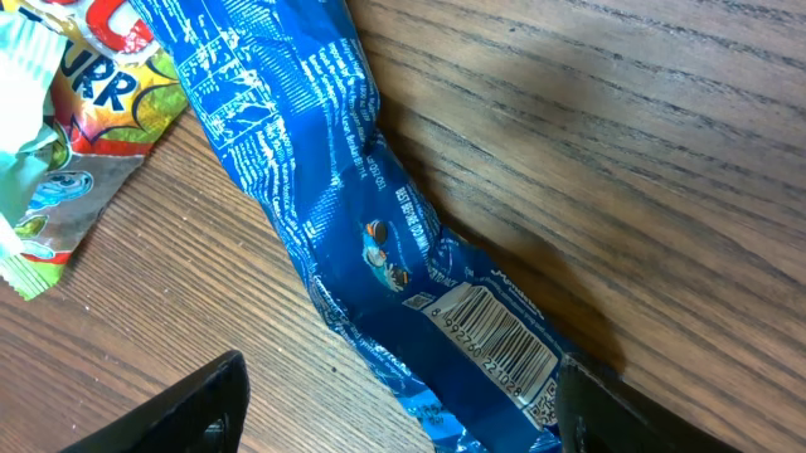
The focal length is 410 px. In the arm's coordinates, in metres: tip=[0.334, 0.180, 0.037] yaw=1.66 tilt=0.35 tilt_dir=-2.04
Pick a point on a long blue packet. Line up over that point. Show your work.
Long blue packet: pixel (446, 329)
Where the gripper would land: (398, 373)
Gap right in the picture ≈ 0.009 m
Gap up in the picture ≈ 0.007 m
Picture right, in the arm's axes = (cos(yaw), sin(yaw)) = (cos(1.66), sin(1.66)) = (-0.089, 0.996)
Picture up, in the arm's axes = (-sin(yaw), cos(yaw)) = (-0.996, -0.089)
Move = gap right × picture right + gap up × picture up = 0.009 × (-0.089, 0.996) + 0.007 × (-0.996, -0.089) = (-0.008, 0.008) m
Target = tip + move = (0.334, 0.180) + (-0.008, 0.008) = (0.326, 0.188) m
Distance to move = √((-0.008)² + 0.008²) = 0.011 m
Already lined up (within 0.02 m)? 0.011 < 0.02, so yes
